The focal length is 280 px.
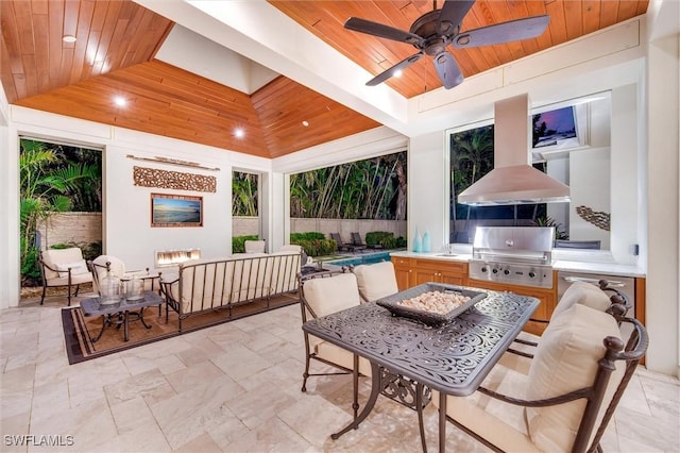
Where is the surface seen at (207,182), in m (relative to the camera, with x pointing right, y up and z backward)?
(-3.16, 1.05, -6.57)

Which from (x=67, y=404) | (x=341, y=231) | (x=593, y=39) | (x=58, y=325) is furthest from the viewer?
(x=341, y=231)

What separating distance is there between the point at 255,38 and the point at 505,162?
9.71 ft

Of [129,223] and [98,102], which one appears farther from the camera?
[129,223]

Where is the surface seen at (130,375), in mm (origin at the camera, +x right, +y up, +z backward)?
(-1825, -1298, -2393)

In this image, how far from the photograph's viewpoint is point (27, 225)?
534cm

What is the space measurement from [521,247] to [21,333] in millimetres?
6038

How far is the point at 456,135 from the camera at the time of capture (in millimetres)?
4477

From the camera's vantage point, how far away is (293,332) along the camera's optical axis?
337cm

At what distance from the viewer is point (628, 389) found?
221 centimetres

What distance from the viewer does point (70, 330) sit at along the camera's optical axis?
11.0 ft

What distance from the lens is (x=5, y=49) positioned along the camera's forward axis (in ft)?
9.25

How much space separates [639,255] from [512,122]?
6.17 feet

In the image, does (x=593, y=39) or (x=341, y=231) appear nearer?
(x=593, y=39)

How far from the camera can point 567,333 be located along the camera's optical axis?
1.02 m

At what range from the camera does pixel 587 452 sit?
1.04 meters

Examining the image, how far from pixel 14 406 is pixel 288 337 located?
2137 millimetres

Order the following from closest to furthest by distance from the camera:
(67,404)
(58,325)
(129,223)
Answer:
1. (67,404)
2. (58,325)
3. (129,223)

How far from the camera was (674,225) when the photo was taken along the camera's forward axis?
7.72ft

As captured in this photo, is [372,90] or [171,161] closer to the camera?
[372,90]

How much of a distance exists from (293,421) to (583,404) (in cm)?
162

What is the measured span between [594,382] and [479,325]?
734mm

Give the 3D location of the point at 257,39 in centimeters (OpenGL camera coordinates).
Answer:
(-68, 153, -226)
